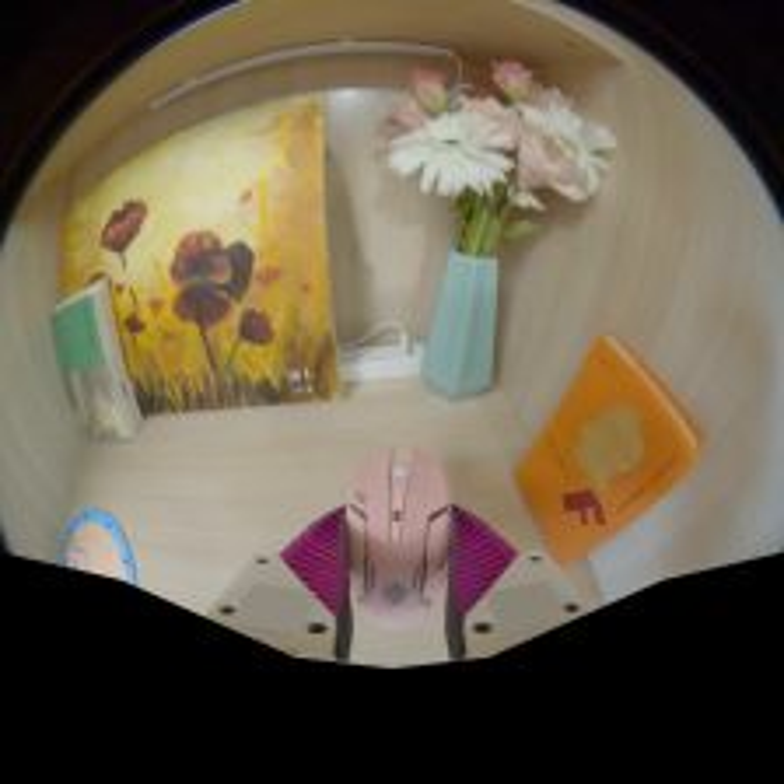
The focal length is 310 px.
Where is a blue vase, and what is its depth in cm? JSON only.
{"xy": [460, 362], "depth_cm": 34.9}
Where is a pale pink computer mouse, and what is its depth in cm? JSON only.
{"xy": [383, 551], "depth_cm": 12.6}
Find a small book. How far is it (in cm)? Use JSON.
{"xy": [617, 439], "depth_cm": 18.5}
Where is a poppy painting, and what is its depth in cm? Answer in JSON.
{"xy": [211, 243], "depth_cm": 27.5}
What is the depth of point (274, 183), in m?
0.255
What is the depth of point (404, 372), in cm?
44.9
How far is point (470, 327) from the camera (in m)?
0.326
